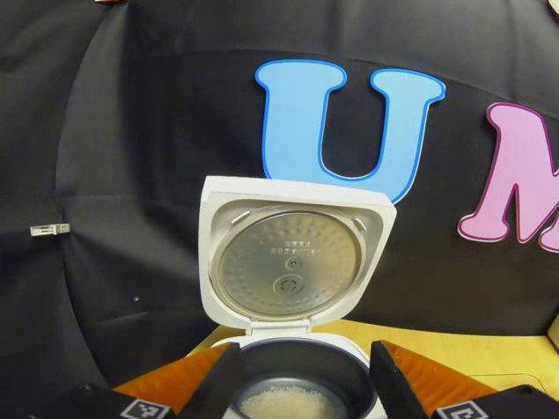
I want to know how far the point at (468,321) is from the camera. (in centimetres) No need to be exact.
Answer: Around 54 centimetres
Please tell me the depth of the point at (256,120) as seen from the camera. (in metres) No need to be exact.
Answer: Around 0.50 metres
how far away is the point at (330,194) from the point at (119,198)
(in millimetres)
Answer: Around 542 millimetres
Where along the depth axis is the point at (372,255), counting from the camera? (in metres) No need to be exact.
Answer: Around 0.36 metres
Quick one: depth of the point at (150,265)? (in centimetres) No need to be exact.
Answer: Around 66 centimetres
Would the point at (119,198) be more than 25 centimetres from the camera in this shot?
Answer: Yes
